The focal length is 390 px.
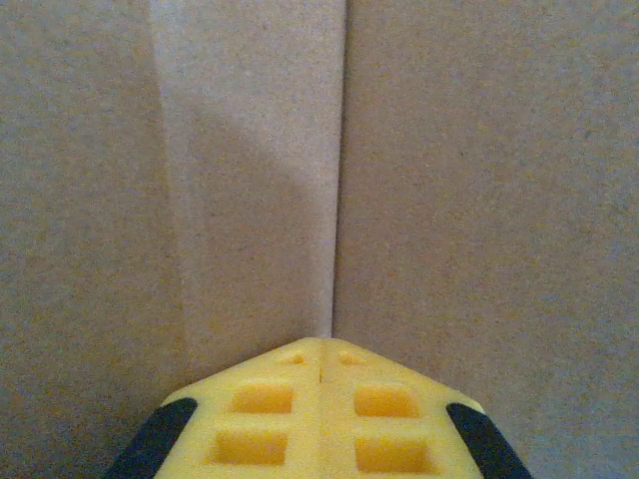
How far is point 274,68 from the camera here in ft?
0.210

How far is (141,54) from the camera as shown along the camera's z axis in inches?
1.98

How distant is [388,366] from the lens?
76 millimetres

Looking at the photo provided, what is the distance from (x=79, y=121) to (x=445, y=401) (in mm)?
67

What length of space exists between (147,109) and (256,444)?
0.051 metres

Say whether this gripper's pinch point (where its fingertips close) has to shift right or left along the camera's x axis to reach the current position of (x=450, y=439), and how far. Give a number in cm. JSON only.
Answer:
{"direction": "right", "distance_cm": 1.8}

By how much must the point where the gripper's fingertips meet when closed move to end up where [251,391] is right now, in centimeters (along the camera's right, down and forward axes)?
(-1.3, -0.2, -2.4)

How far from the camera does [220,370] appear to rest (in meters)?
0.074

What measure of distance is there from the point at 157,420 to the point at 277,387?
0.021 meters

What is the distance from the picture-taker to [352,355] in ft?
0.265

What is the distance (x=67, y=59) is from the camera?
0.046 m

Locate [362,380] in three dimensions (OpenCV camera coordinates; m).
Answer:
(0.008, 0.026, 0.071)

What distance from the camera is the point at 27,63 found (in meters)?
0.043

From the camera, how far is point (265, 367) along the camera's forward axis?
0.075 m

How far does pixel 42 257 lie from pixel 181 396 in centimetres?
3.2

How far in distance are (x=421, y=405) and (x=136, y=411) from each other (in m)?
0.046

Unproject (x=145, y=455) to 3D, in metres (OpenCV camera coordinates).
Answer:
(-0.023, 0.029, 0.051)

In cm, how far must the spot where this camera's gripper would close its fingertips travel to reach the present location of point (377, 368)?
2.3

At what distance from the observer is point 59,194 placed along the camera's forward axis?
4.8 centimetres

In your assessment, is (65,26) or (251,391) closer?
(65,26)

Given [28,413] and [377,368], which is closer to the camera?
[28,413]

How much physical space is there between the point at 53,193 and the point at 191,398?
0.125 ft

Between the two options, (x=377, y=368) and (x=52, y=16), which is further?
(x=377, y=368)

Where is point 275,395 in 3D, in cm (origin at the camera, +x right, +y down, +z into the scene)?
(-0.8, 2.9, 7.1)
